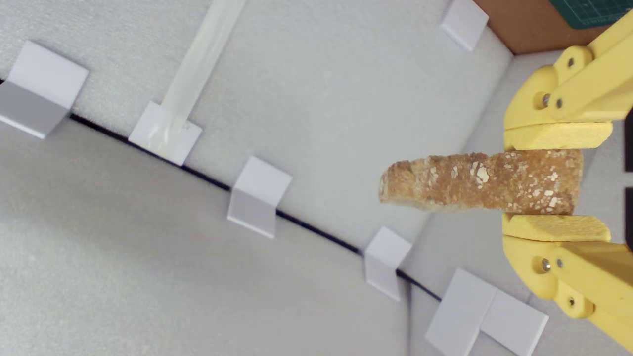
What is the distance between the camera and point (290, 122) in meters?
0.557

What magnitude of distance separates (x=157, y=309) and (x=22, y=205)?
0.168 metres

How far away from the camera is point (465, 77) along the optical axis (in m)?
0.654

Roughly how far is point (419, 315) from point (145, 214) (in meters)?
0.436

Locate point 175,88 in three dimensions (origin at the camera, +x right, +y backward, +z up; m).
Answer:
(-0.172, -0.485, 0.131)

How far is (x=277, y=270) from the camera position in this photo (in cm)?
48.7

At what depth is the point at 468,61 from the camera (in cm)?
64.9

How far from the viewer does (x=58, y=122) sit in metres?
0.426

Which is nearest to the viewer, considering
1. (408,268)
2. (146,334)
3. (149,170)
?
(146,334)

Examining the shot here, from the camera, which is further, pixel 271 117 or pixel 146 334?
pixel 271 117

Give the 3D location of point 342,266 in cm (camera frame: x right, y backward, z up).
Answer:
(5.8, -57.4, -12.3)

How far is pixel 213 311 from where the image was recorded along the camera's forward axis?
0.399 metres

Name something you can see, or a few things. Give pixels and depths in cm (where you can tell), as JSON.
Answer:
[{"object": "foam walls", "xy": [321, 98], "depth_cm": 56.8}, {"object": "bread", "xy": [474, 183]}]

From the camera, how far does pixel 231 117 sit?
0.524 metres

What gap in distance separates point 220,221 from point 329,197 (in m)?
0.197

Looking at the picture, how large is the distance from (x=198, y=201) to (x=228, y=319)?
16.3cm

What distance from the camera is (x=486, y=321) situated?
505mm
